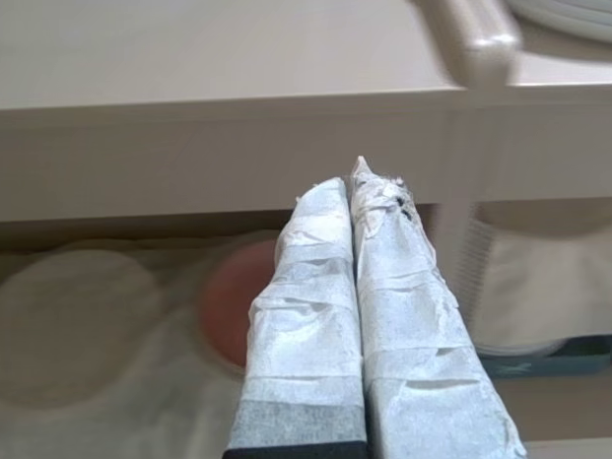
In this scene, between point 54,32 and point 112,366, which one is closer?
point 54,32

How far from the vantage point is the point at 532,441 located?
2.356 ft

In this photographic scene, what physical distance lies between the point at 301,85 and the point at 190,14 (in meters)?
0.128

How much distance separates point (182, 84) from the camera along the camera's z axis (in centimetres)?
39.3

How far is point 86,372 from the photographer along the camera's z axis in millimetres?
736

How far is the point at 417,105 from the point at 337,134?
5.4cm

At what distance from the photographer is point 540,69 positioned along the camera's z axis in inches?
15.72

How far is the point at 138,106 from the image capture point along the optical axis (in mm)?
381

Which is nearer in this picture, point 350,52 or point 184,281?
point 350,52

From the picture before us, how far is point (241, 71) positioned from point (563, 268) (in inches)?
17.09

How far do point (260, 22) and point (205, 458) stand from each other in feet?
1.636

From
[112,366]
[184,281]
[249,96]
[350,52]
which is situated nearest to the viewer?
[249,96]

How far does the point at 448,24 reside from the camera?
16.28 inches

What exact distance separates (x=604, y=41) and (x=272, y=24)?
0.227 meters

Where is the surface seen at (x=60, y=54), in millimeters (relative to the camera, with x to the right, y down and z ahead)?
(-166, -118, 423)

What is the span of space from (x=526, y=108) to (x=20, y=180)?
339 mm

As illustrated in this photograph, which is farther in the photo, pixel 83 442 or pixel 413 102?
pixel 83 442

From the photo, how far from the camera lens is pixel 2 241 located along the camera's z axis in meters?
0.930

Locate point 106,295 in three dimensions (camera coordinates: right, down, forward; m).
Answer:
(-0.256, 0.086, 0.812)

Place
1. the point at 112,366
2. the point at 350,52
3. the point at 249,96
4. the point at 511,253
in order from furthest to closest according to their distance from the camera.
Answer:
the point at 112,366
the point at 511,253
the point at 350,52
the point at 249,96

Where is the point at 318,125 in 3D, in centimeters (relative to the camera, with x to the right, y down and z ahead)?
(0.9, -6.6, 40.4)

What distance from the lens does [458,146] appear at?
0.425 meters

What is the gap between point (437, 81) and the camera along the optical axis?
394 mm
